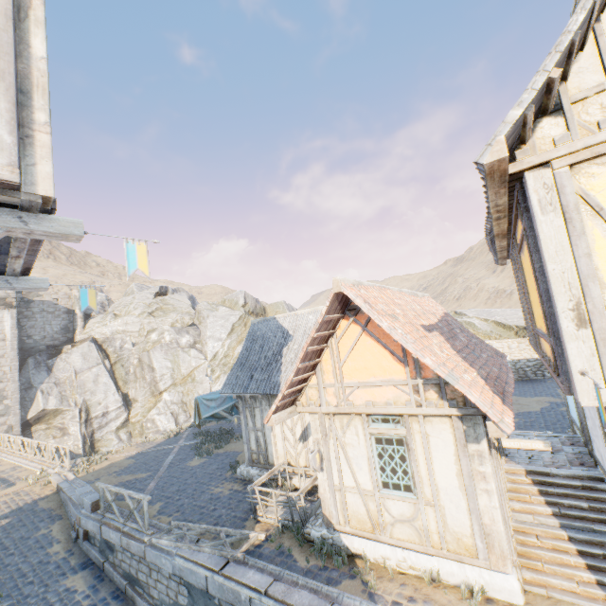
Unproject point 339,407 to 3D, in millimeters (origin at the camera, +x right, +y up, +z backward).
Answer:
(884, -2536, -7344)

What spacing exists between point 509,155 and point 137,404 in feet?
123

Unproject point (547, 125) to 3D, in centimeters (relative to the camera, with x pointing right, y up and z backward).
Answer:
(313, 227, -388)

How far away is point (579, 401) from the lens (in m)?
3.69

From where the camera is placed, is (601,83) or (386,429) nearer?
(601,83)

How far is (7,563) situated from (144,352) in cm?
2610

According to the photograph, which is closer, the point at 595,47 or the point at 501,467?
the point at 595,47

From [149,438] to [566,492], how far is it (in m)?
21.0

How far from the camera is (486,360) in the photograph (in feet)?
29.3

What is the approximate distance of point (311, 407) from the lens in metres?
7.79

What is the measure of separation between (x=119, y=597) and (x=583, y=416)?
1373 centimetres

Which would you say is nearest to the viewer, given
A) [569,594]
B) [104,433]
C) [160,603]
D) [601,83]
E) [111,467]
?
[601,83]

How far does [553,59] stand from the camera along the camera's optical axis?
3.24m

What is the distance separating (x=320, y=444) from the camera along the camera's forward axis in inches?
311

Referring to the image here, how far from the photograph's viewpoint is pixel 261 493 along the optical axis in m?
10.8

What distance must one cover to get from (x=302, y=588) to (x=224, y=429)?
1422 cm

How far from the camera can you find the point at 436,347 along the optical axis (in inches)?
265

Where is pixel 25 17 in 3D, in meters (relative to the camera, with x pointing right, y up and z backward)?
(-2.84, 2.91, -3.09)

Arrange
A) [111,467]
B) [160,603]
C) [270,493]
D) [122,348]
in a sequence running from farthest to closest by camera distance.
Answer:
[122,348] > [111,467] > [270,493] > [160,603]

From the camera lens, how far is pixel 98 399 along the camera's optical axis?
105 feet

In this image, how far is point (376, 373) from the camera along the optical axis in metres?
6.91

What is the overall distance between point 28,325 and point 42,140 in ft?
130

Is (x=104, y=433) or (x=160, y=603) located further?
(x=104, y=433)
